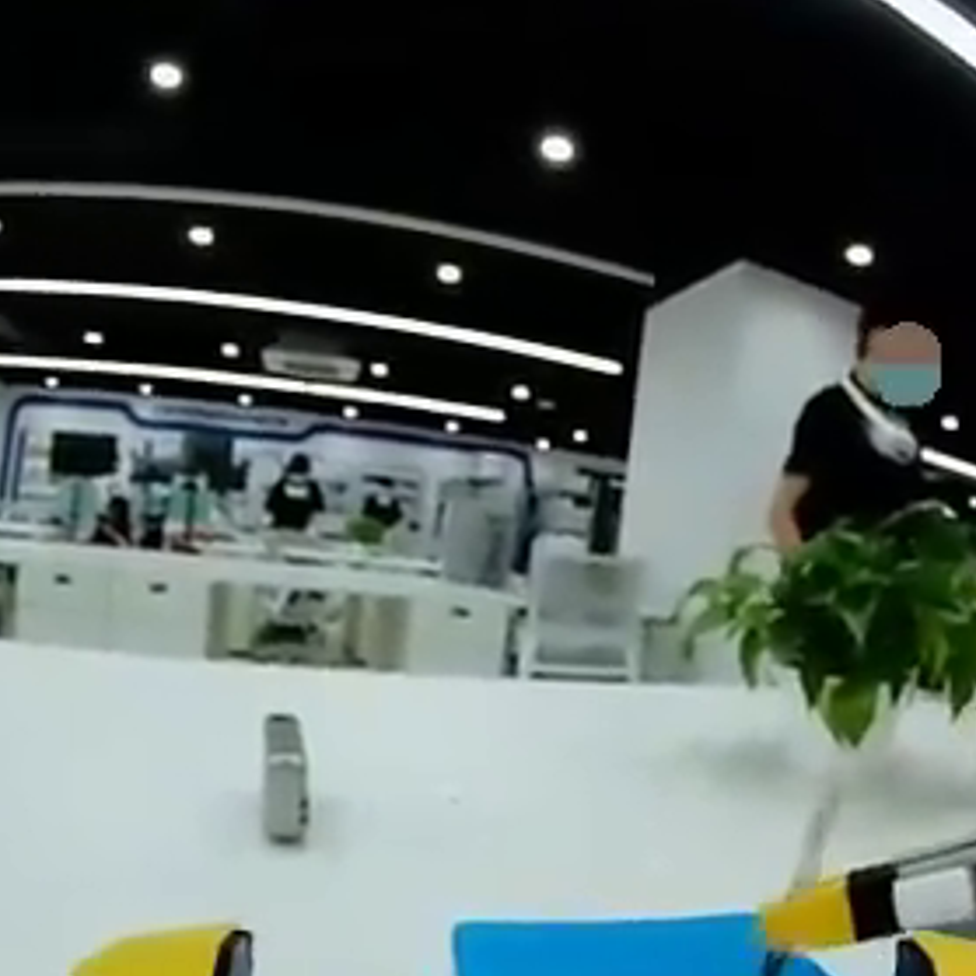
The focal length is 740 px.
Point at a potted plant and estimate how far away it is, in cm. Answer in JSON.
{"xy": [872, 613], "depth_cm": 71.2}
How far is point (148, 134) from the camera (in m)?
2.529
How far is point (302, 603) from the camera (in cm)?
444.2
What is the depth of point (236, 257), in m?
4.112
